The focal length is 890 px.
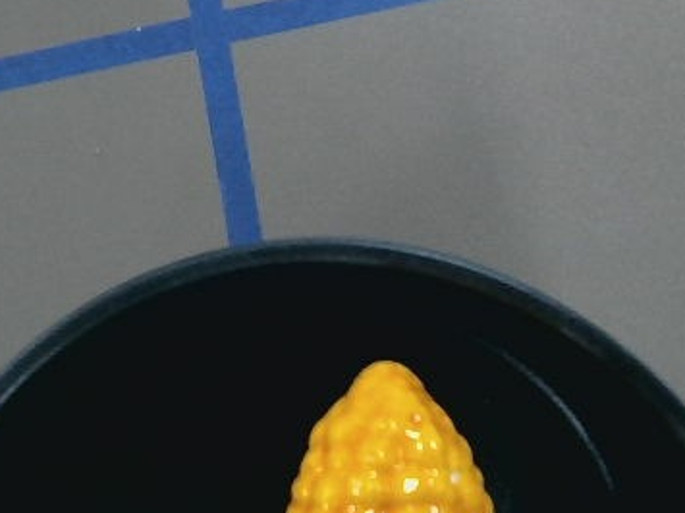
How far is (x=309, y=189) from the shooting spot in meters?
0.257

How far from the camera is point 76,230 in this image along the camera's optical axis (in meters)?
0.261

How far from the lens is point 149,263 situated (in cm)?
25.9

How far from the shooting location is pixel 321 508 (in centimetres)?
16.7

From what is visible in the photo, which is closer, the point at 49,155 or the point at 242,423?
the point at 242,423

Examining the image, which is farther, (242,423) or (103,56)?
(103,56)

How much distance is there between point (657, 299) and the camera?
24.7cm

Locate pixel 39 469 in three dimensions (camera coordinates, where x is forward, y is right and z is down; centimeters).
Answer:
(21.8, -7.5, 5.3)

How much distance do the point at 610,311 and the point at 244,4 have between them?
5.39 inches

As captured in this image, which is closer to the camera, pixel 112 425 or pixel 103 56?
pixel 112 425

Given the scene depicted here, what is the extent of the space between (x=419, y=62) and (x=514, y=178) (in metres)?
0.043

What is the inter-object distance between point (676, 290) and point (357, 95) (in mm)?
104

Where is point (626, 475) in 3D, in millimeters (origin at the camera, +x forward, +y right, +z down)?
(229, 72, 56)

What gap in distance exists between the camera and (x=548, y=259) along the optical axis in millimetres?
250

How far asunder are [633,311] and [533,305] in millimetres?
96

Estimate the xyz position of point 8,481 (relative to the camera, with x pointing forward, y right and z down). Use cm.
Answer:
(19.9, -7.6, 5.1)

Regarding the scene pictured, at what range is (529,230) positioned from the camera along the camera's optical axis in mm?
251

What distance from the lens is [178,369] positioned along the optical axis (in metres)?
0.243

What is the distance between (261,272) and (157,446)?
90 millimetres

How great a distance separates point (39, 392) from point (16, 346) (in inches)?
3.40

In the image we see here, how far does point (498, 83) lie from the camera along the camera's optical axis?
254 millimetres
